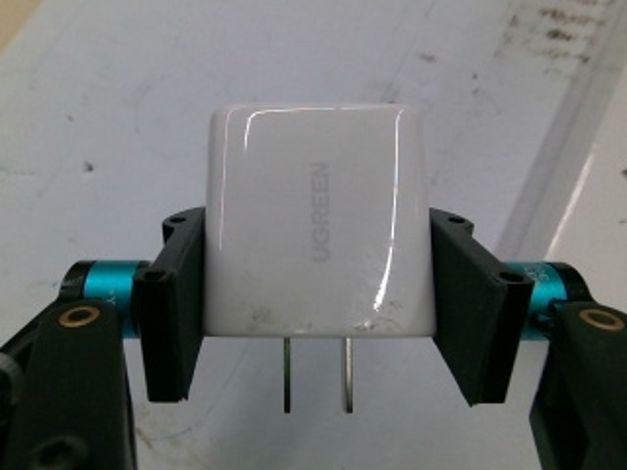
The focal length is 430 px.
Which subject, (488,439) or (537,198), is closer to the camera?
(488,439)

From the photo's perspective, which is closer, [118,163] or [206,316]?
[206,316]

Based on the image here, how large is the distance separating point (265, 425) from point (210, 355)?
36 millimetres

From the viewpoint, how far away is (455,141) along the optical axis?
0.20m

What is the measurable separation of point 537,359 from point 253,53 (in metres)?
0.19

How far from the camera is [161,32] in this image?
225 millimetres

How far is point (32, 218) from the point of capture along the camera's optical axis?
0.20 m

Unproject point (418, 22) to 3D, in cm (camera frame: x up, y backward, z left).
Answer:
(10.7, -21.8, -5.2)

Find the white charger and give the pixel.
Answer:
(316,222)

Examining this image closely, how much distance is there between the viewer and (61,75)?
0.22 metres

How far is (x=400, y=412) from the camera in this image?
16.8cm

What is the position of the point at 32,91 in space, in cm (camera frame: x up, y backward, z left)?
(8.0, -22.0, 15.5)

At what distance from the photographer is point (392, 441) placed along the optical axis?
165mm

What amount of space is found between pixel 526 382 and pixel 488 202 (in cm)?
7.4

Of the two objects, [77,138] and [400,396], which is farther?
[77,138]

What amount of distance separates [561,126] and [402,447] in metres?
0.15

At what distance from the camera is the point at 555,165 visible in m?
0.19

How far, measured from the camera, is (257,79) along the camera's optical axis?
0.21 meters
